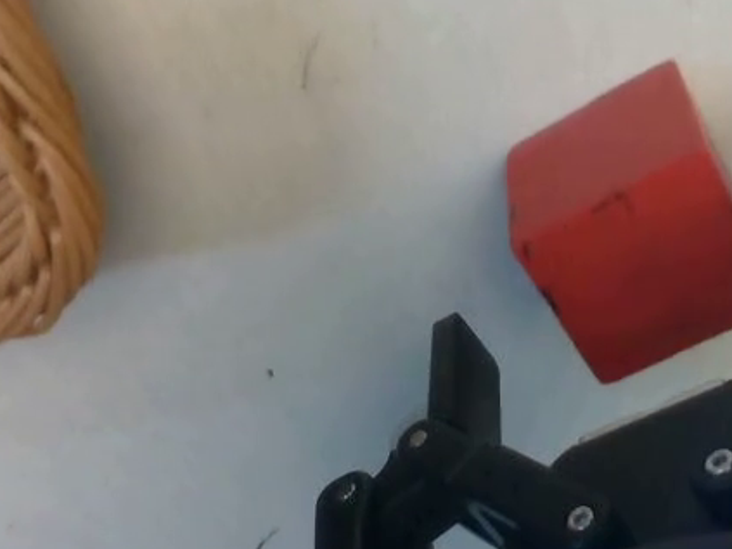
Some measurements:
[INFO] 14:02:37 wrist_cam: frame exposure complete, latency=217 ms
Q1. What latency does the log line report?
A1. 217 ms

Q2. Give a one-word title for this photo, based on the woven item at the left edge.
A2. Wicker

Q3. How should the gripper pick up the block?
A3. Close the jaws on two opposite faces of the block and lift it gently.

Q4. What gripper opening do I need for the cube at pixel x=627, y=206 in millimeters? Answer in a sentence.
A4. Measured across, the cube at pixel x=627, y=206 comes to 48 mm.

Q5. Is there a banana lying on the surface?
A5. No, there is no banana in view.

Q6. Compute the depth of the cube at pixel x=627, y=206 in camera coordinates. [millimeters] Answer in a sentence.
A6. From the look of it, the cube at pixel x=627, y=206 is 231 mm from the camera.

